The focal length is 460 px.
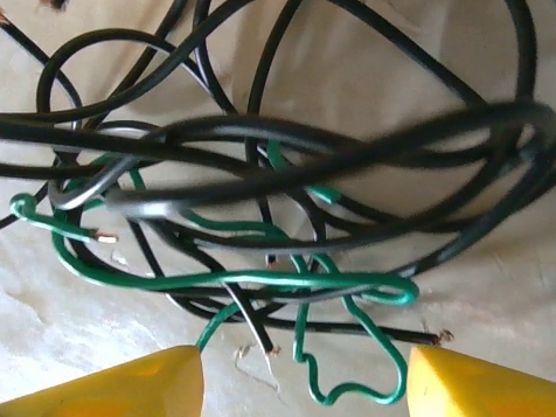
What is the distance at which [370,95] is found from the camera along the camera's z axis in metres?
0.116

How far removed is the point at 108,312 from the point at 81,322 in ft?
0.058

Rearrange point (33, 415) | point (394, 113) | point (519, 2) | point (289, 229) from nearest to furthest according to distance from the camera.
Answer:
point (33, 415) → point (519, 2) → point (394, 113) → point (289, 229)

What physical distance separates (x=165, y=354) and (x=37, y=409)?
2.3 centimetres

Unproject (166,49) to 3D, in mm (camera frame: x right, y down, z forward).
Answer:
(-33, -47, 135)

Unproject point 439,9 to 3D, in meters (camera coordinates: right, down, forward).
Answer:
(0.038, -0.046, 0.103)

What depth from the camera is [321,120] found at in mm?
123

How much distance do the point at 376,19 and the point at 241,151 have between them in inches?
2.08

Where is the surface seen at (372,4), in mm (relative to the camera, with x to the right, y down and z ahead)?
(23, -50, 110)

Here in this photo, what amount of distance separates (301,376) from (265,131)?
3.86 inches

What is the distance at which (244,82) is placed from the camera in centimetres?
13.1

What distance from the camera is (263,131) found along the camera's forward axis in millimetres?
77

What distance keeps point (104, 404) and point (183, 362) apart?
0.049 feet

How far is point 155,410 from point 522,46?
97 millimetres

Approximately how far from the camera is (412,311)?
0.413 ft

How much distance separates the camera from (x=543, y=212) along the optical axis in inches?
4.12

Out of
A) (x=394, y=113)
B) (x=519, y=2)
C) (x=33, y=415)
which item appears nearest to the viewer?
(x=33, y=415)

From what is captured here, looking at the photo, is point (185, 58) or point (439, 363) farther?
point (185, 58)

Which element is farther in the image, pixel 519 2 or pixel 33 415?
pixel 519 2

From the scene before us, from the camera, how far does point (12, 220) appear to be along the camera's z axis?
190 mm

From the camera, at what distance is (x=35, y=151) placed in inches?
6.97

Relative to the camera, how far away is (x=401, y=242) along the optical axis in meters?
0.122

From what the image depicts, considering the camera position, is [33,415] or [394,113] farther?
[394,113]
